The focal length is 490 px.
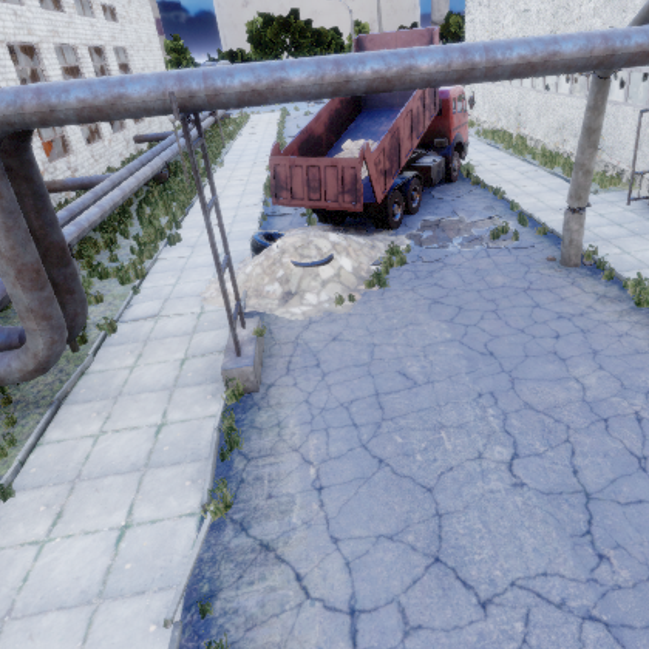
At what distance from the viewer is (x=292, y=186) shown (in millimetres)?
14060

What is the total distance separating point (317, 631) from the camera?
554 cm

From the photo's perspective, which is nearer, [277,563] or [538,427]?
[277,563]

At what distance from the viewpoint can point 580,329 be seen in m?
9.48

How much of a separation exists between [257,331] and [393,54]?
216 inches

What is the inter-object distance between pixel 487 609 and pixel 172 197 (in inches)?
801

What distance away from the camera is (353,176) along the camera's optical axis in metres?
12.9

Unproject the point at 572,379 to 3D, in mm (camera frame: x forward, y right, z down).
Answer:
(8268, 4287, 926)

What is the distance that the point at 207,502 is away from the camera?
7.10m

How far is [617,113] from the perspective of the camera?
16956 millimetres

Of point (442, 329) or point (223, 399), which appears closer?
point (223, 399)

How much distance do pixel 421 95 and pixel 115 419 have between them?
501 inches

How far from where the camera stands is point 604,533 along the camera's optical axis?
585cm

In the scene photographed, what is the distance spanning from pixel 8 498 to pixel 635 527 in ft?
28.0

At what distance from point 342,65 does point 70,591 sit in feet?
24.7

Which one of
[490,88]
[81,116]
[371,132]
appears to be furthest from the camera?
[490,88]

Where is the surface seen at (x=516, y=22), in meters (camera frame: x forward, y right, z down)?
(23.53, 10.01, -15.76)

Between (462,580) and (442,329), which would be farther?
(442,329)

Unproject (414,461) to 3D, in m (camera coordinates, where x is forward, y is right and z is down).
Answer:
(7.29, 1.34, 1.95)

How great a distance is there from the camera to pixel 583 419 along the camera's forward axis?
24.4 feet

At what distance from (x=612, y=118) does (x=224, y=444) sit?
1829cm

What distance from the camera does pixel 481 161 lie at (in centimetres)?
2237

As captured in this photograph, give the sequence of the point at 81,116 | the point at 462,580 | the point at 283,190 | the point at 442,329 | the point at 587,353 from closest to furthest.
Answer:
the point at 462,580 → the point at 81,116 → the point at 587,353 → the point at 442,329 → the point at 283,190
